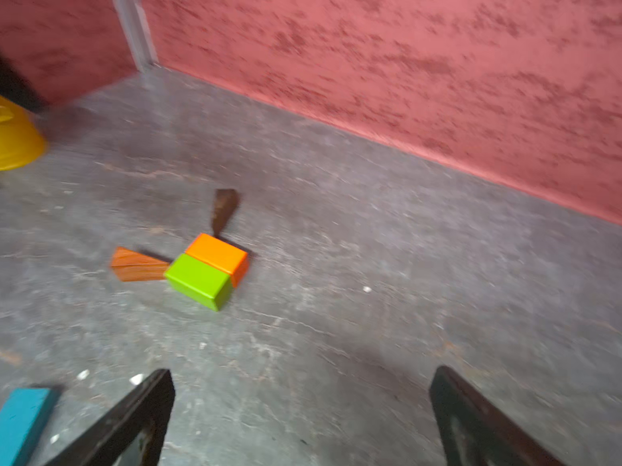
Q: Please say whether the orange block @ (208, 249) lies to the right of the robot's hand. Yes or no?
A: No.
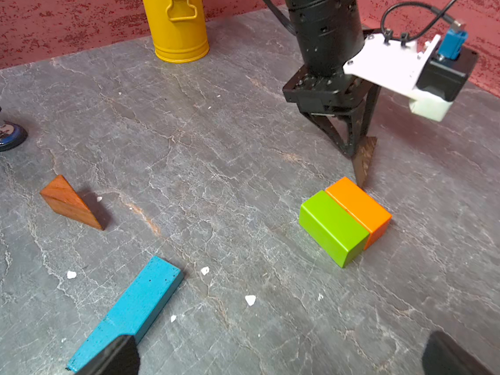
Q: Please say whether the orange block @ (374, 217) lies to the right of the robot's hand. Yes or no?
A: Yes.
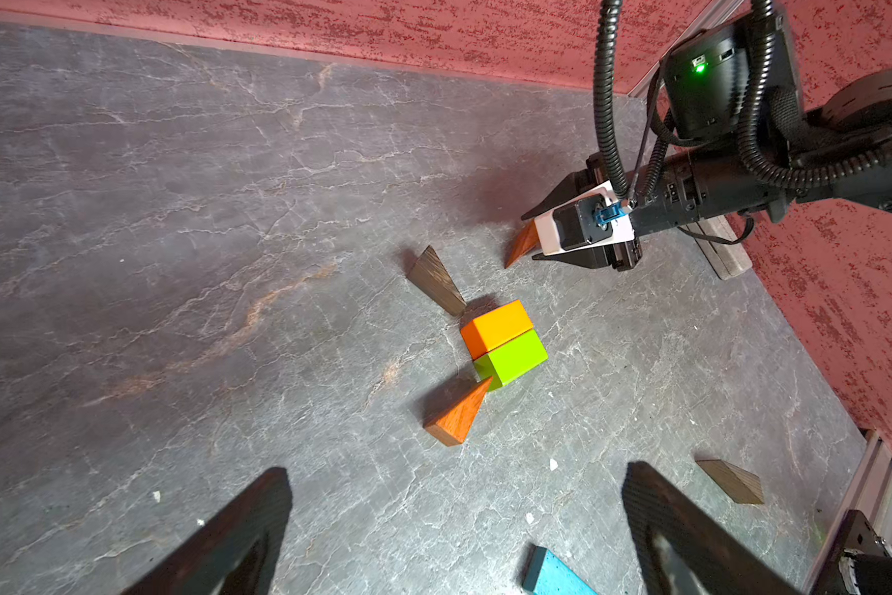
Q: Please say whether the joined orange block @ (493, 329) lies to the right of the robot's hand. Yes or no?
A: Yes.
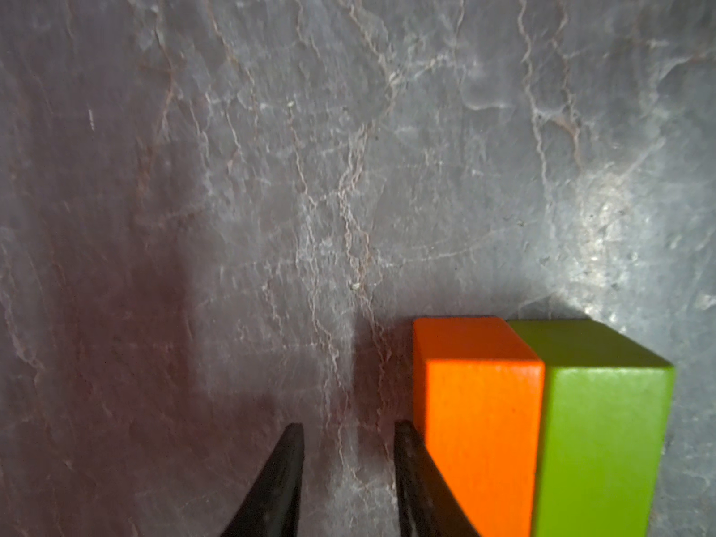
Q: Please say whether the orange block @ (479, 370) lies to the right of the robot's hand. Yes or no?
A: Yes.
